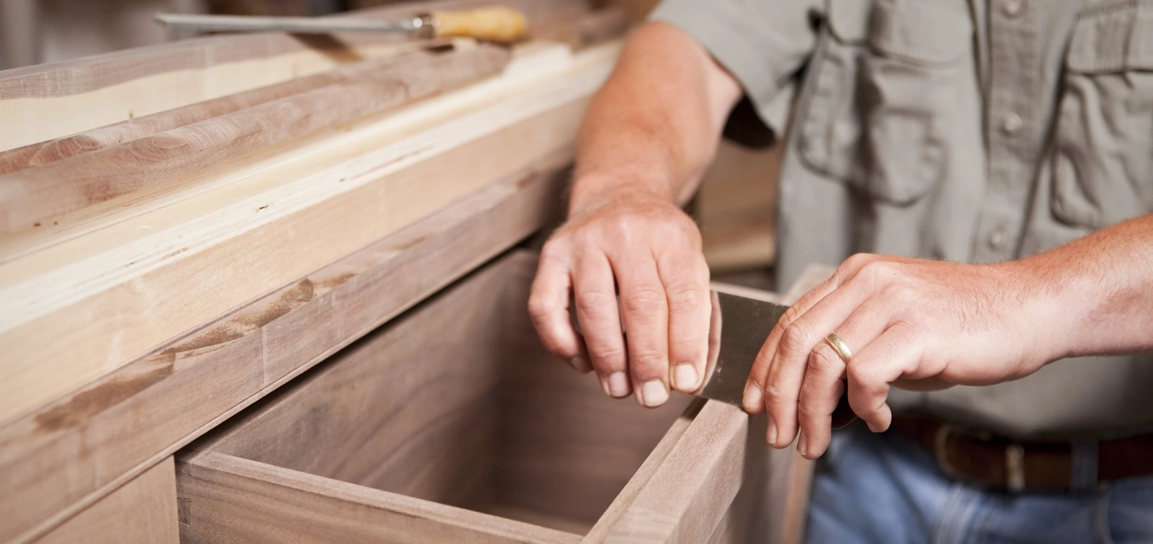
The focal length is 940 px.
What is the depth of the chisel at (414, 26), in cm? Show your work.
Edges: (164, 24), (529, 24)
Actual span: about 36.2 cm
Span in pixels = 529 - 164 = 365 px
Depth = focal length * actual span / span in pixels = 940 * 36.2 / 365 = 93.2 cm
